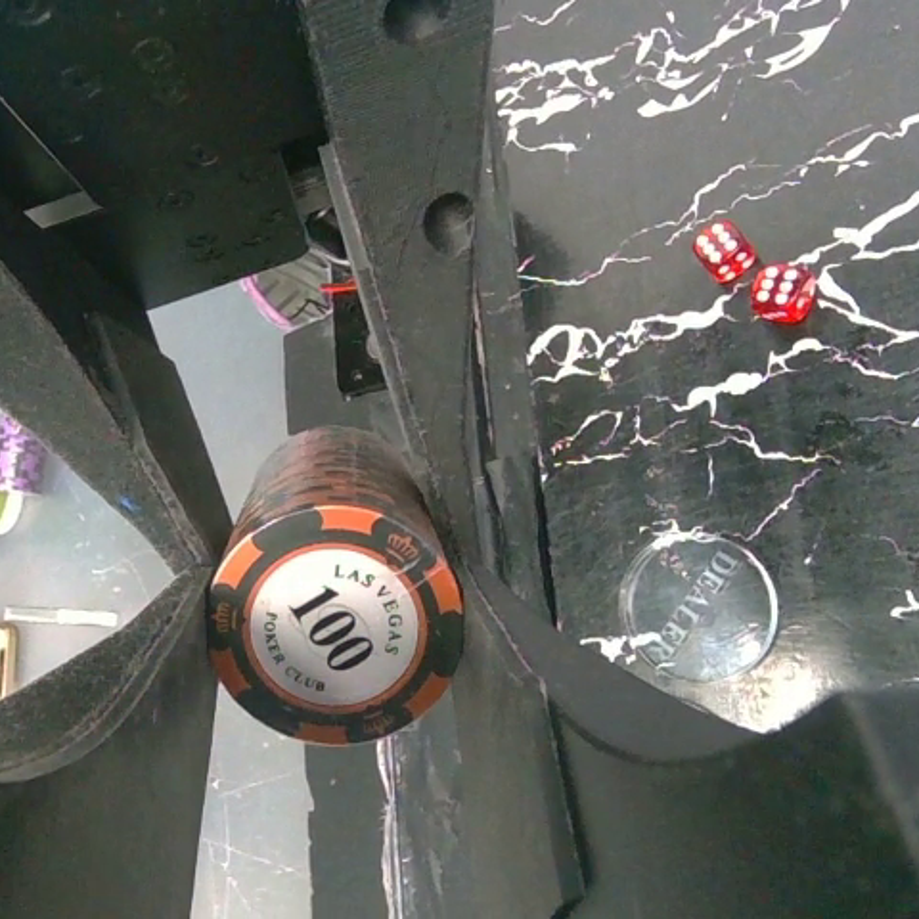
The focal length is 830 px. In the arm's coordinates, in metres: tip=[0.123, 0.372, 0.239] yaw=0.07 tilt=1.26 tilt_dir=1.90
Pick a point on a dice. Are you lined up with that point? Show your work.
Dice: pixel (785, 282)
Spot straight below the gripper: (705, 648)
Gap right in the image: about 0.051 m
Gap up in the image: about 0.131 m
Image right, in the arm's axes = (cos(yaw), sin(yaw)) = (cos(0.07), sin(0.07)) = (0.998, 0.070)
Image up, in the arm's axes = (-sin(yaw), cos(yaw)) = (-0.070, 0.998)
Move = gap right * image right + gap up * image up = 0.051 * (0.998, 0.070) + 0.131 * (-0.070, 0.998) = (0.042, 0.134) m
Goal = tip + move = (0.123, 0.372) + (0.042, 0.134) = (0.165, 0.506) m
Distance to move = sqrt(0.042^2 + 0.134^2) = 0.140 m
Lined up (within 0.02 m)? 0.140 >= 0.02, so no
